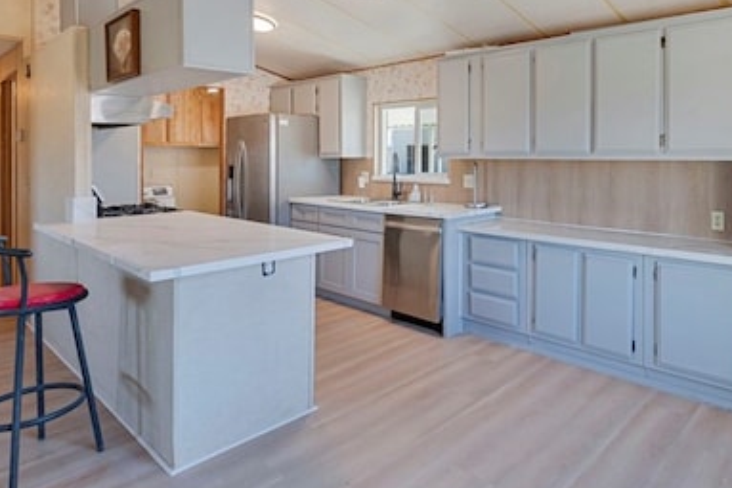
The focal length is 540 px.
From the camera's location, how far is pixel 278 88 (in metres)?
6.06

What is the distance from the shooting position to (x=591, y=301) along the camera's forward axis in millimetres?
3198

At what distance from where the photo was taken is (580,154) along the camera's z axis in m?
3.36

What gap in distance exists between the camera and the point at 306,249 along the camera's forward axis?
8.17ft

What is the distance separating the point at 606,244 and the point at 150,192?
4.55 m

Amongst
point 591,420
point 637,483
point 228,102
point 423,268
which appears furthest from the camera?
point 228,102

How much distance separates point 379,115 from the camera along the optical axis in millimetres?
5338

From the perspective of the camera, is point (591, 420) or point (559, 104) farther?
point (559, 104)

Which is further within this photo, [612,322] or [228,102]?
[228,102]

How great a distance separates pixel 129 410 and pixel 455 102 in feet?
9.58

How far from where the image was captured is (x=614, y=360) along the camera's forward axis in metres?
3.15

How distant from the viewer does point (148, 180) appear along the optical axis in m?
5.93

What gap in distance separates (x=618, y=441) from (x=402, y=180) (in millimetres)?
3142

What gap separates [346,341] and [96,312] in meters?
1.56

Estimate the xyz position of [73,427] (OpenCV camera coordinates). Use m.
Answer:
(-1.35, 0.84, 2.90)

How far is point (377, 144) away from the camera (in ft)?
17.7

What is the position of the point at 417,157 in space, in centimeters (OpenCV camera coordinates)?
(51, -82, 502)

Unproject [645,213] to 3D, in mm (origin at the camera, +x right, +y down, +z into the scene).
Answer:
(1880, -202, 3393)

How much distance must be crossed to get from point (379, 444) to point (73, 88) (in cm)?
290

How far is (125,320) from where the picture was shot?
281 centimetres

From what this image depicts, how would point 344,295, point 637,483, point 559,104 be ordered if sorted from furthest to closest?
1. point 344,295
2. point 559,104
3. point 637,483

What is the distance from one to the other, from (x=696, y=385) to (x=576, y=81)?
1956 mm

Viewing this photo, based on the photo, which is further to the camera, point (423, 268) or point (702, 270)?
point (423, 268)
